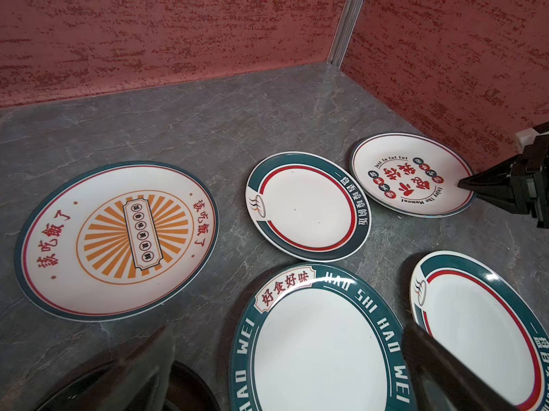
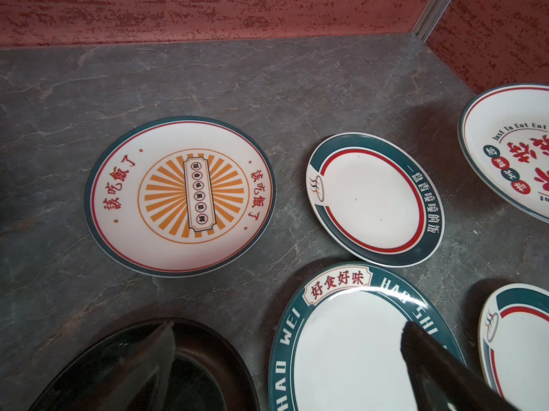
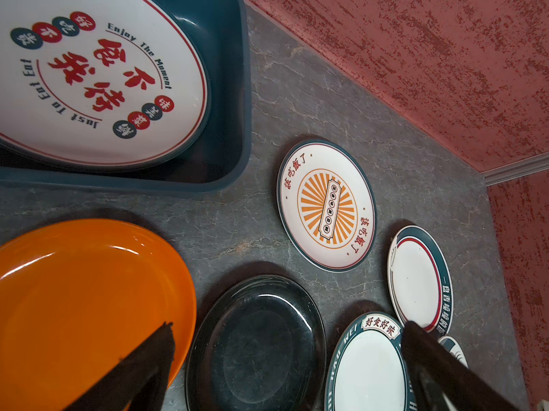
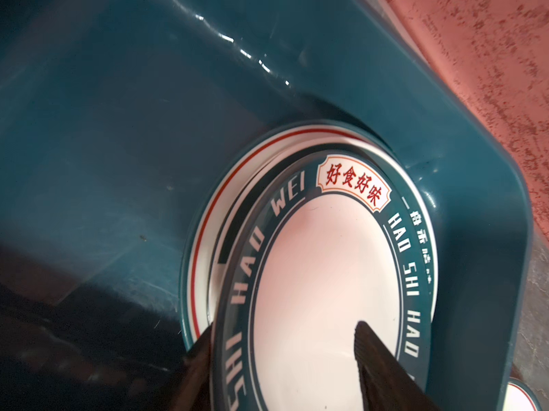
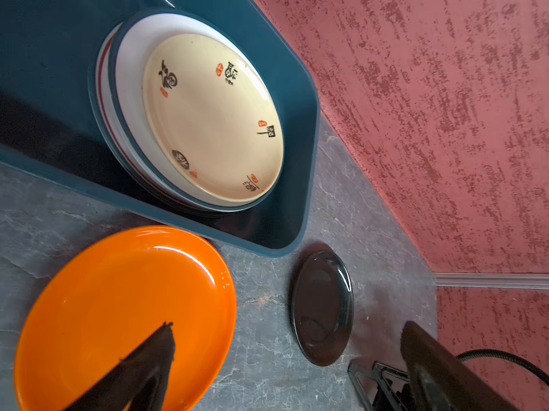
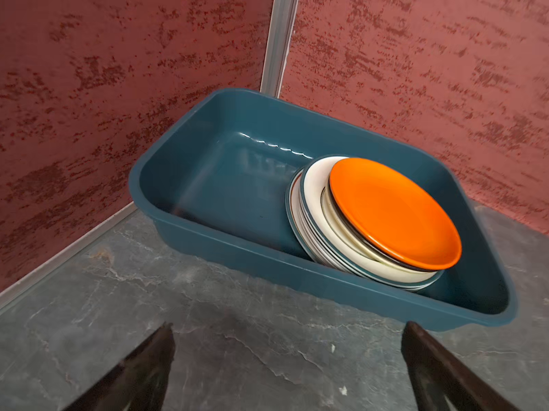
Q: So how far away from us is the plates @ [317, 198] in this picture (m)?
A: 0.252
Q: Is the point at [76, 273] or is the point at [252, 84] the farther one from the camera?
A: point at [252, 84]
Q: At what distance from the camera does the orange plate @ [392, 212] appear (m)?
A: 0.244
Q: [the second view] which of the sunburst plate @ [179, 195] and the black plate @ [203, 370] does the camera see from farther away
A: sunburst plate
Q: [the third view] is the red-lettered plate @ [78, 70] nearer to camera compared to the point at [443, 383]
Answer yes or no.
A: no
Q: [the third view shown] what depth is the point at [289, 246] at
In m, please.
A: 0.295
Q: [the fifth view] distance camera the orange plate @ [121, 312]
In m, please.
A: 0.189
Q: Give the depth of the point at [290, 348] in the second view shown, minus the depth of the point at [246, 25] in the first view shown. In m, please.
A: -0.299
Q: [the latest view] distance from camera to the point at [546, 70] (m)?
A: 0.309
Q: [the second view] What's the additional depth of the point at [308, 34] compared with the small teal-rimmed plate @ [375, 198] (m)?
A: 0.201
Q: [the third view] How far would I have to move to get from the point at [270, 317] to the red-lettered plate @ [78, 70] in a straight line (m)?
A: 0.289
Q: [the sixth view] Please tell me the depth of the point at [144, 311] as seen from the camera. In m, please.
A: 0.197
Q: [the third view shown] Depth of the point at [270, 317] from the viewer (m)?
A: 0.253
